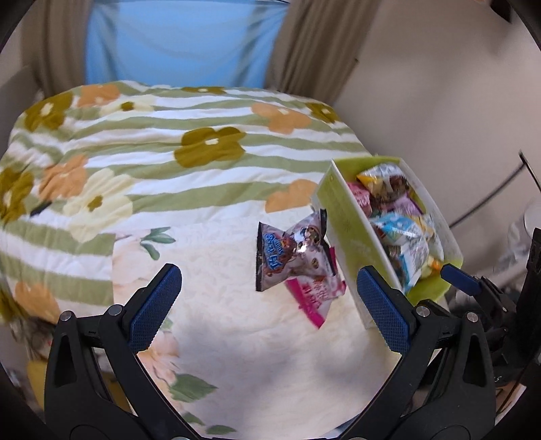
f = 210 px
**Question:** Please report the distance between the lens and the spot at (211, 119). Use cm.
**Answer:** 75.9

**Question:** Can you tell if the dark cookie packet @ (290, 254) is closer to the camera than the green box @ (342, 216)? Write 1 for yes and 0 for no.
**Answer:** 1

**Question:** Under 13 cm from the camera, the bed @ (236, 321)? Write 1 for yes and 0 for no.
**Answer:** 0

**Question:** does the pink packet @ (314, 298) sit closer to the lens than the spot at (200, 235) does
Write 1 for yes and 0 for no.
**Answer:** 1

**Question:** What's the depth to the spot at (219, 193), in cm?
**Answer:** 58.7

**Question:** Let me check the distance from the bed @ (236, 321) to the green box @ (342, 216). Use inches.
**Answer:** 9.4

